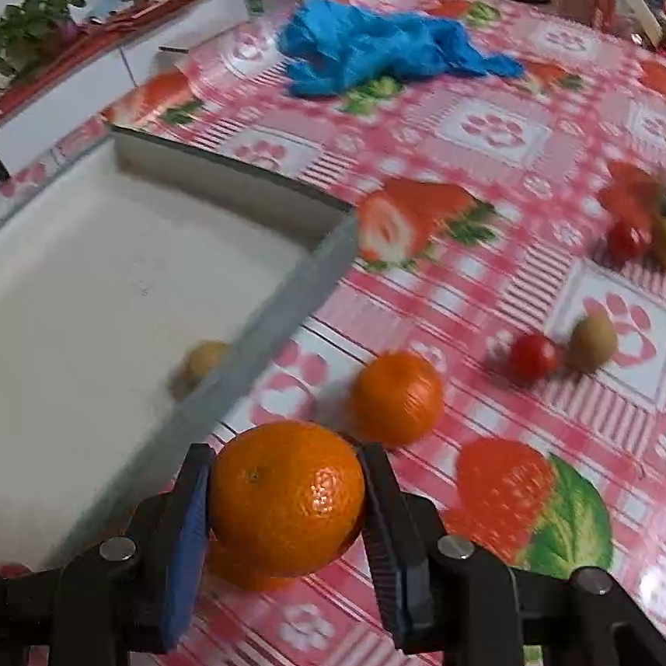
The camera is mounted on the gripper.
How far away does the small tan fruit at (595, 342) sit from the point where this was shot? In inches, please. Around 6.9 inches
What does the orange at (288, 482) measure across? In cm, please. Around 3.3 centimetres
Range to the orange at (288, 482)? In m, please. Around 0.094 metres
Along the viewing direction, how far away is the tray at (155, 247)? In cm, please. Around 27.5 centimetres
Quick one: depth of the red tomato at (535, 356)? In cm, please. Around 18.2 centimetres
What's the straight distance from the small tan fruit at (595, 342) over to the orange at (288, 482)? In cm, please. Around 16.0 centimetres
